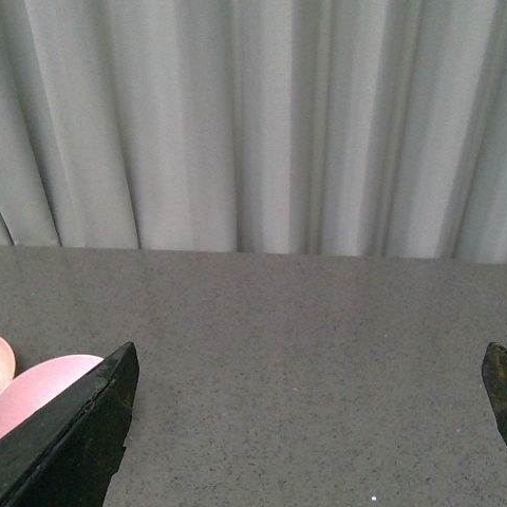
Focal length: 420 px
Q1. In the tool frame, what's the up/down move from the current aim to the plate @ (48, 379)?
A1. down by 260 mm

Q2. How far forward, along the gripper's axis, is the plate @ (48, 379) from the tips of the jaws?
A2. approximately 240 mm

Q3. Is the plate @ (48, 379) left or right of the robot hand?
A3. left

